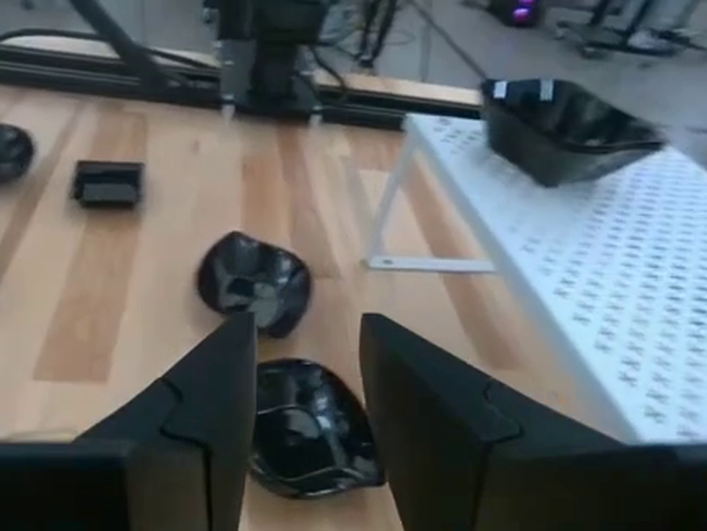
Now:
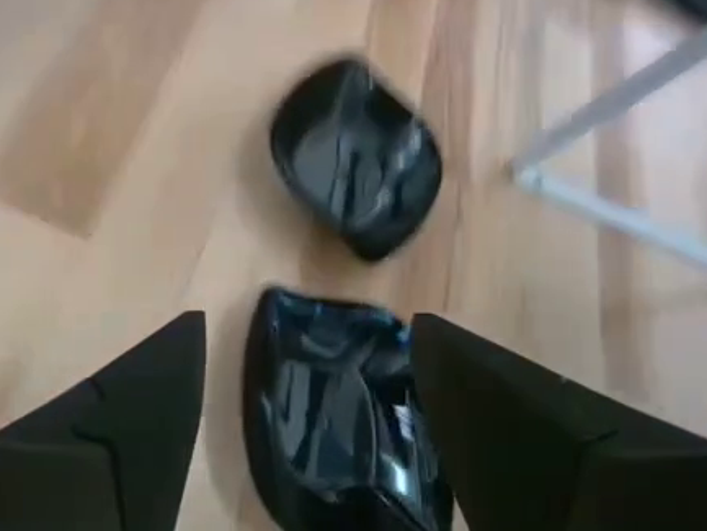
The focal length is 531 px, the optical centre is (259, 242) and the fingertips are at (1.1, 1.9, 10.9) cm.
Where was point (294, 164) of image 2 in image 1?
[220, 304]
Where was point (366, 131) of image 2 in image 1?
[255, 269]
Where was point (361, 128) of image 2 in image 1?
[252, 269]
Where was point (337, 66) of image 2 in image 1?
[223, 241]
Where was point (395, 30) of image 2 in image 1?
[261, 212]
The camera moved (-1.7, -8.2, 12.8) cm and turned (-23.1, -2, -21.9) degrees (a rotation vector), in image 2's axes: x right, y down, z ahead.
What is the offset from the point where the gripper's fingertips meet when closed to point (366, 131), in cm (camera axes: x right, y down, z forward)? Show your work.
Match in image 1: (255, 269)
Lens distortion: small
Corrected for the turn = (255, 269) rotated by (23.1, 2, 21.9) degrees = (306, 52)
Shift in y = 52 − 131 = -79 px
Pixels from centre = 52 − 242 = -190 px
Depth = (focal length × move down − pixels from centre × move ahead) / shift = (531 × (-8.2) − (-190) × 12.8) / (-79) = (-4354.2 − (-2432)) / (-79) = -1922.2 / (-79) = 24.3 cm
Right of the camera = (x − centre x) × depth / focal length = (366 − 259) × 24.3 / 531 = 4.9 cm
Down from the camera = (y − centre y) × depth / focal length = (131 − 242) × 24.3 / 531 = -5.1 cm
Offset = (right, down, depth) − fingertips = (4.9, -5.1, 24.3) − (1.1, 1.9, 10.9) = (3.8, -7.0, 13.4) cm
Is that point where the fingertips would close? no
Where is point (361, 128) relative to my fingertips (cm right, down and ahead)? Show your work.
Match in image 1: (252, 269)
Lens distortion: small
Corrected for the turn = (252, 269) rotated by (23.1, 2, 21.9) degrees = (303, 51)
Shift in y = 51 − 128 = -77 px
Pixels from centre = 51 − 242 = -191 px
Depth = (focal length × move down − pixels from centre × move ahead) / shift = (531 × (-8.2) − (-191) × 12.8) / (-77) = (-4354.2 − (-2444.8)) / (-77) = -1909.4 / (-77) = 24.8 cm
Right of the camera = (x − centre x) × depth / focal length = (361 − 259) × 24.8 / 531 = 4.8 cm
Down from the camera = (y − centre y) × depth / focal length = (128 − 242) × 24.8 / 531 = -5.3 cm
Offset = (right, down, depth) − fingertips = (4.8, -5.3, 24.8) − (1.1, 1.9, 10.9) = (3.7, -7.2, 13.9) cm
Is that point where the fingertips would close? no
